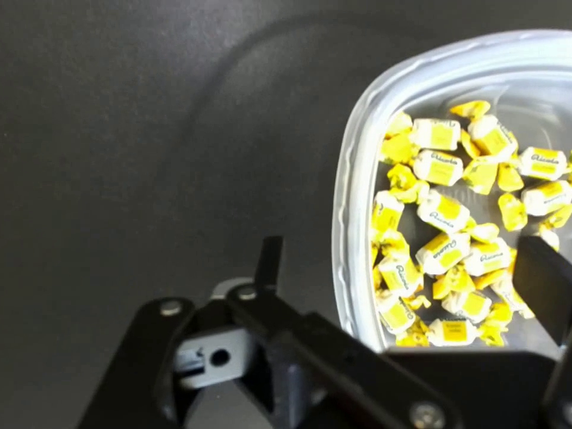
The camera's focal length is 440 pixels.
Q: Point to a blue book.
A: No blue book in view, so I can't say.
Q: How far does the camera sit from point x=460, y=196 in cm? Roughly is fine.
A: 22 centimeters.
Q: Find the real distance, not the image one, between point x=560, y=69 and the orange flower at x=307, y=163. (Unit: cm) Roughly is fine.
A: This photo doesn't show any orange flower.
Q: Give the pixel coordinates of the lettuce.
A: I can't tell, because I don't see any lettuce.
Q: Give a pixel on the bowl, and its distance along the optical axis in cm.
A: x=352, y=226, 17 centimeters
